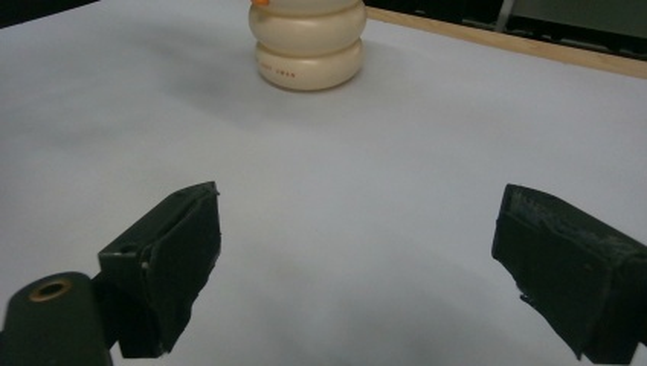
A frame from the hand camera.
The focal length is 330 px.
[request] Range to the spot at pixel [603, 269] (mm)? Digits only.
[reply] 61
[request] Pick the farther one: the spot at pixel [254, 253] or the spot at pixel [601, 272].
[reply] spot at pixel [254, 253]
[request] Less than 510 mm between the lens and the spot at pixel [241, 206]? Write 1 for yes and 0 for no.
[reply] 1
